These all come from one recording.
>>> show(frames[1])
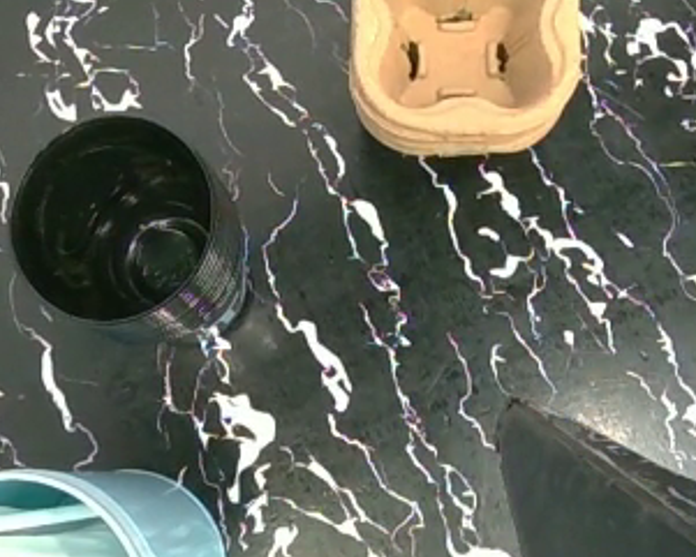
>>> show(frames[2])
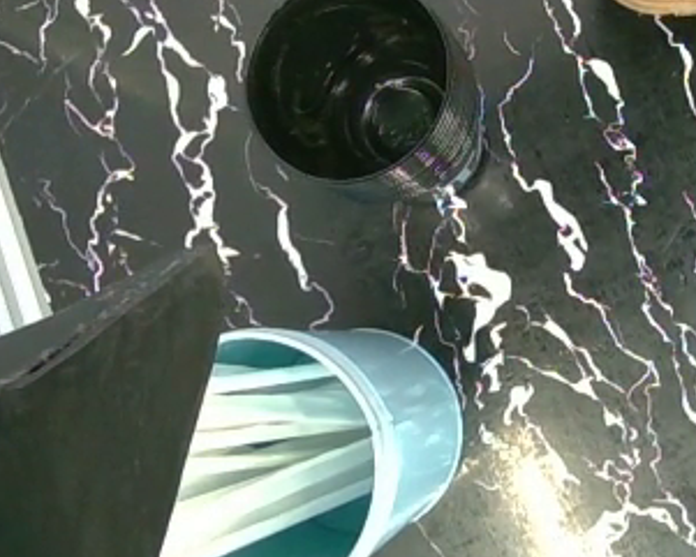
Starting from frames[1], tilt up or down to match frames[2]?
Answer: Down
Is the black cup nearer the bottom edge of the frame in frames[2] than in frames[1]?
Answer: No
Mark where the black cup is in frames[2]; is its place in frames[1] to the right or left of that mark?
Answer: Left
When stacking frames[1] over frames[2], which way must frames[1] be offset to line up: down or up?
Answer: Up
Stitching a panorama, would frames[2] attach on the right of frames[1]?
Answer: No
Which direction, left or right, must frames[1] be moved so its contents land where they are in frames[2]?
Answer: Right
